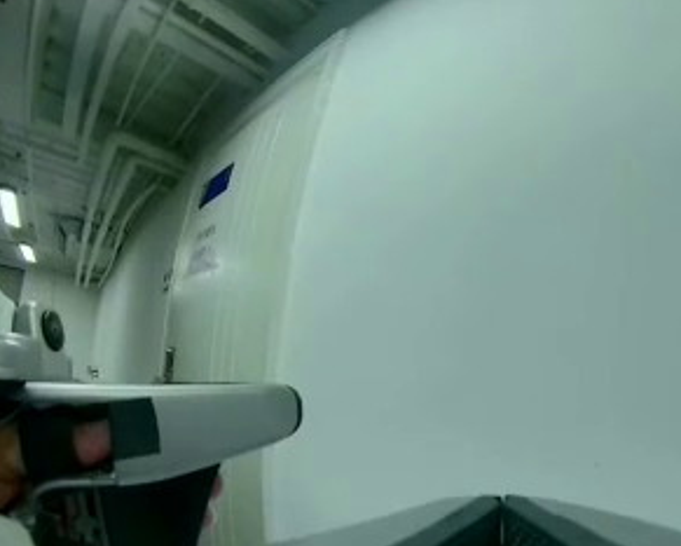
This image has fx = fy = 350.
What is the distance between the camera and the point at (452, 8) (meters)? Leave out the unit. 0.711
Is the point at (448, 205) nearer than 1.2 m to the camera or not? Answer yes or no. yes
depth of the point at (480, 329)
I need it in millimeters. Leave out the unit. 425
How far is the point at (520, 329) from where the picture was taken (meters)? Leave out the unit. 0.381
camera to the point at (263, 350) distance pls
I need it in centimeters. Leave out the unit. 82.8
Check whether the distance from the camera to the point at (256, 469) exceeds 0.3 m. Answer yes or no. yes
